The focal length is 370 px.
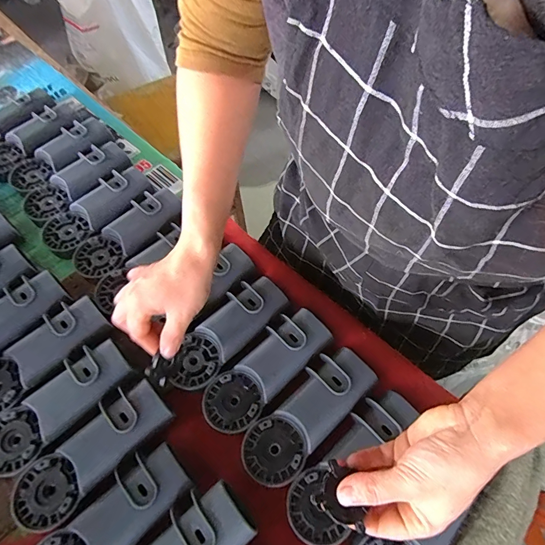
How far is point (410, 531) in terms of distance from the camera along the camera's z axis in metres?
0.253

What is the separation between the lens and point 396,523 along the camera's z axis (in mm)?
258

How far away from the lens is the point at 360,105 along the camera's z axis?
18.7 centimetres

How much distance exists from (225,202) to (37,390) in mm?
285

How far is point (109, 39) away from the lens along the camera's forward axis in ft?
4.631

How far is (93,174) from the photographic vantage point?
55.1cm

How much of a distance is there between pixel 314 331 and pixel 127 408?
213 millimetres

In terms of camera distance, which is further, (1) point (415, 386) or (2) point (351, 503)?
(1) point (415, 386)

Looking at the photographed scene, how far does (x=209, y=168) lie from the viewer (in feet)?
1.097

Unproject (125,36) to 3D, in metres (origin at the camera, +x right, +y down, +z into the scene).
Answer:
(-0.544, -0.880, 1.424)

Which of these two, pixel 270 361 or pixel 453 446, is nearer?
pixel 453 446

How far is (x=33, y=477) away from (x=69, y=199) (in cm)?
35.9

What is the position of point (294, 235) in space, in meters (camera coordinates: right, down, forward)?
(0.032, -0.052, 0.515)

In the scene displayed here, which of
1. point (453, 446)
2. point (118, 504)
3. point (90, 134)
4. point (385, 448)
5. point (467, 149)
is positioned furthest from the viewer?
point (90, 134)

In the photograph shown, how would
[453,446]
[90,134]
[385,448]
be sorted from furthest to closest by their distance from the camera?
1. [90,134]
2. [385,448]
3. [453,446]

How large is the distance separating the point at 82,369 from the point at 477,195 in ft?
1.336

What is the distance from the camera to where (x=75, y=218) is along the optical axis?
53.2 centimetres

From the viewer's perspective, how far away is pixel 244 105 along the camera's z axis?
13.51 inches

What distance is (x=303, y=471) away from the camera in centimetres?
35.8

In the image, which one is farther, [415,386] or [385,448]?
[415,386]

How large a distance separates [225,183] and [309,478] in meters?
0.296

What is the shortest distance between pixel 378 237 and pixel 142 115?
109.5cm

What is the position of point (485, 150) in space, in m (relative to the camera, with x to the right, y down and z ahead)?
(0.077, -0.044, 0.130)
